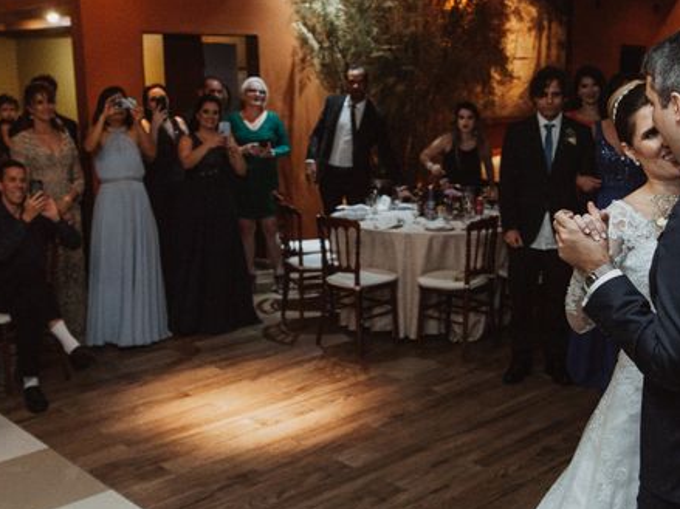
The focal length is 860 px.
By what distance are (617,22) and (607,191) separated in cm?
777

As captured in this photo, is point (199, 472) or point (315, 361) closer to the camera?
point (199, 472)

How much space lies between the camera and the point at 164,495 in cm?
373

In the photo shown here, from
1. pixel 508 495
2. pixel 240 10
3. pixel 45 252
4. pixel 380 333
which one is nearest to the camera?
pixel 508 495

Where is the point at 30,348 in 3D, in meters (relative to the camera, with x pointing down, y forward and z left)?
(0.54, 4.86, 1.77)

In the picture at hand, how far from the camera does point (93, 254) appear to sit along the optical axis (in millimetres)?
5857

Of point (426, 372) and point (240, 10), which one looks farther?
point (240, 10)

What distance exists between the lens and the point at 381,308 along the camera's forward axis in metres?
6.19

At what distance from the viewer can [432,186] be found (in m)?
6.30

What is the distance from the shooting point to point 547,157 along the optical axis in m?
4.84

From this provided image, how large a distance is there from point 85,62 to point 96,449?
11.8 ft

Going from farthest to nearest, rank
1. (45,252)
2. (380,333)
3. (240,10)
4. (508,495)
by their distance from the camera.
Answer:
(240,10) → (380,333) → (45,252) → (508,495)

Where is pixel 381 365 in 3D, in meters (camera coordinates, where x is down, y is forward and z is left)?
(0.71, 5.48, -0.27)

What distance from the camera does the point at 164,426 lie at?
450cm

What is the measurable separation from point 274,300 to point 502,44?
3555mm

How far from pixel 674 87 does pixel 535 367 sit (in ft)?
13.4

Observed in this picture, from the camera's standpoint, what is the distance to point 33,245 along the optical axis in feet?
16.4

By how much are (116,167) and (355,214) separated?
5.75 feet

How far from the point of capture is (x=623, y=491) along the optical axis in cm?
219

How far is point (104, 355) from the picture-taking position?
5784 millimetres

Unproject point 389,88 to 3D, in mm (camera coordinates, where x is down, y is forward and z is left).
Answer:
(-1514, 7862, -452)

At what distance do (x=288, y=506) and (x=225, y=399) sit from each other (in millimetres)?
1371

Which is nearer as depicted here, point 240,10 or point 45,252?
point 45,252
